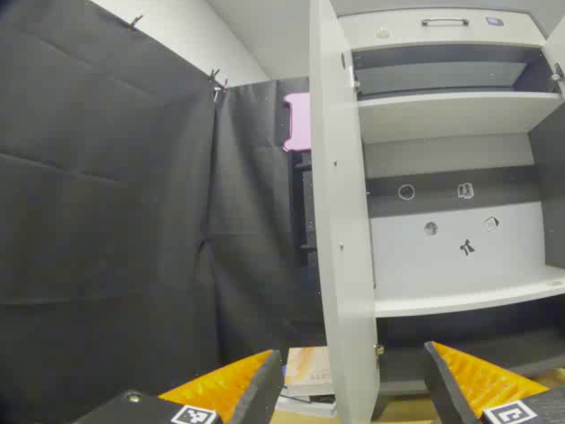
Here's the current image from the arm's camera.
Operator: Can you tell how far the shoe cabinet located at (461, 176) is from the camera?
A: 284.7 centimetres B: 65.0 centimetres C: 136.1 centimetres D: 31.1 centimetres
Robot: B
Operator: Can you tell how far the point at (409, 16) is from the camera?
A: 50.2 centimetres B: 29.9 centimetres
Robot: A
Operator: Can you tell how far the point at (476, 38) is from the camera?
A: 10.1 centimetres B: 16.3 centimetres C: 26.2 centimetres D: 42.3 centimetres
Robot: D
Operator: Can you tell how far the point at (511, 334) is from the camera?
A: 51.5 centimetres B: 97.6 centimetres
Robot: A
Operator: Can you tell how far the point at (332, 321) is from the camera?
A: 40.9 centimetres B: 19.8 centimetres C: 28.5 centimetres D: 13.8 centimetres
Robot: C
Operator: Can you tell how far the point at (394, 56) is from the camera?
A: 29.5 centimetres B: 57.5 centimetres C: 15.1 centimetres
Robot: B
